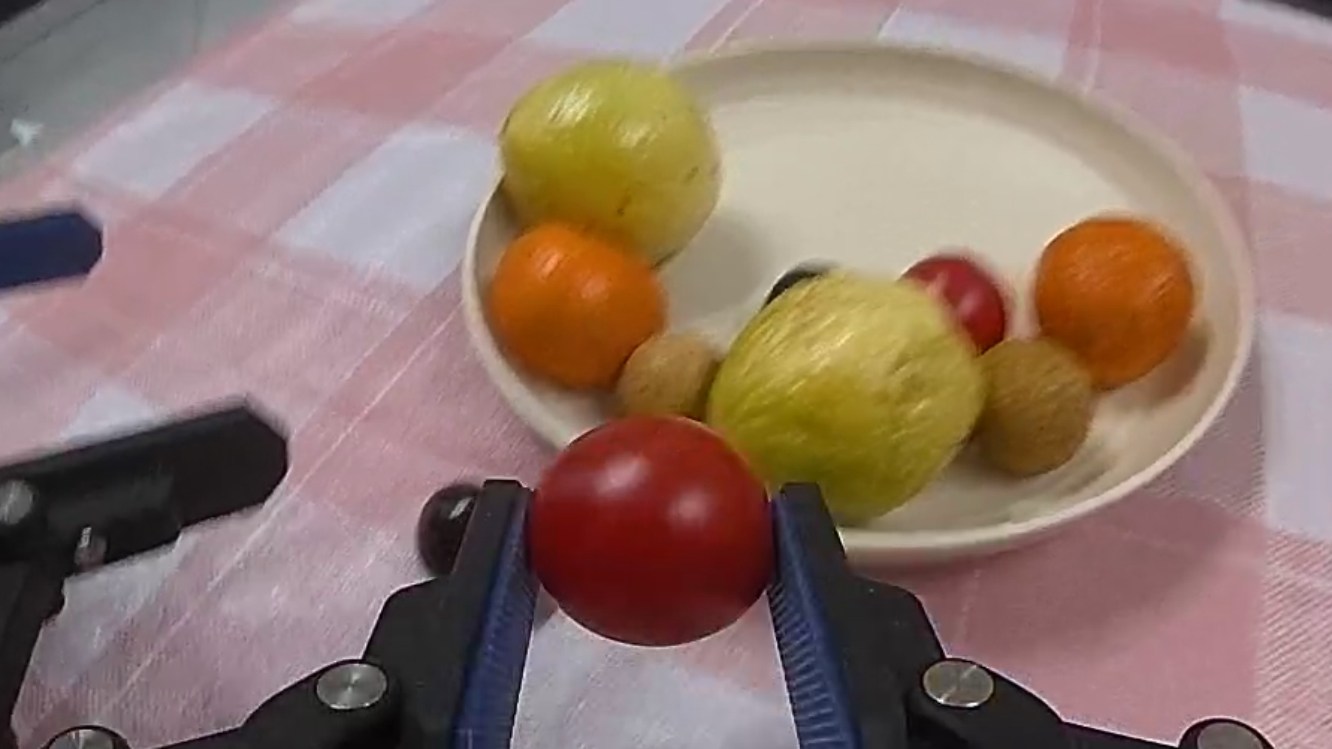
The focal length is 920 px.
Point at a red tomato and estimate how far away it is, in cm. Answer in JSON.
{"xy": [648, 528], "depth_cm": 10.8}
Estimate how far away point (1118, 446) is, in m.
0.19
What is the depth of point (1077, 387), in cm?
17.9
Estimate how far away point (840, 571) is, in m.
0.10
